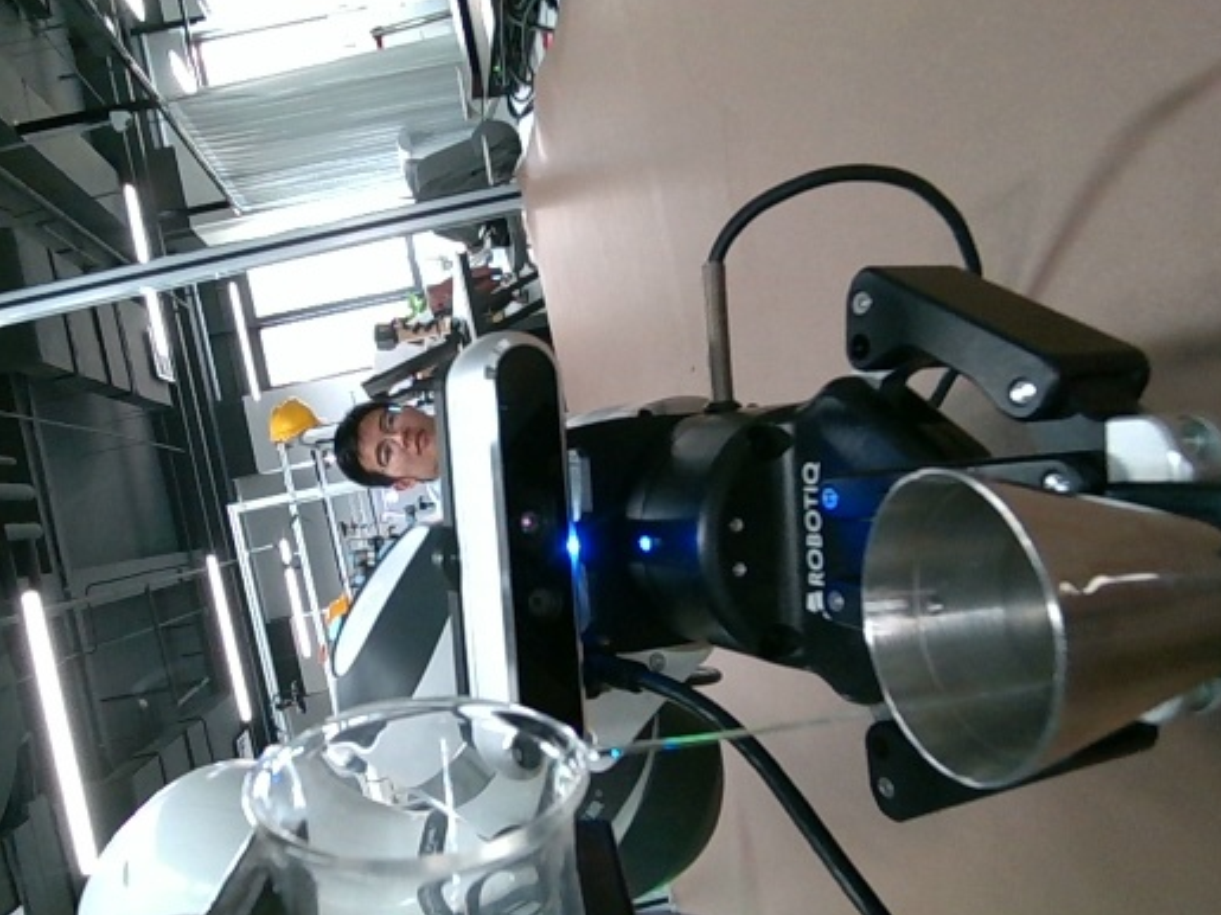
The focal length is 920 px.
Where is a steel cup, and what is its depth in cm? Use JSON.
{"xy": [1025, 629], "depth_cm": 14.9}
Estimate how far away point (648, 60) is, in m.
0.70
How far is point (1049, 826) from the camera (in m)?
0.39
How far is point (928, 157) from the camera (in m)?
0.37
